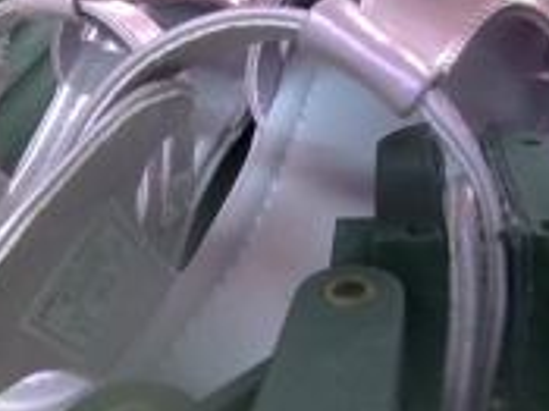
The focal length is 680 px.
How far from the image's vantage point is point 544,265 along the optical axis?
7.5 centimetres

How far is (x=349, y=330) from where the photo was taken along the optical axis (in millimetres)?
65

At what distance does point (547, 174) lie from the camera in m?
0.086

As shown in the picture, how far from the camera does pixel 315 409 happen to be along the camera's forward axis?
0.057 metres

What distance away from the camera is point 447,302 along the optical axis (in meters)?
0.079

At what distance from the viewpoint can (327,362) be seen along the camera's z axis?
0.062m

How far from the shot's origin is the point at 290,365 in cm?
6.2

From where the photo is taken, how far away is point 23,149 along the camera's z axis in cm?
23.6
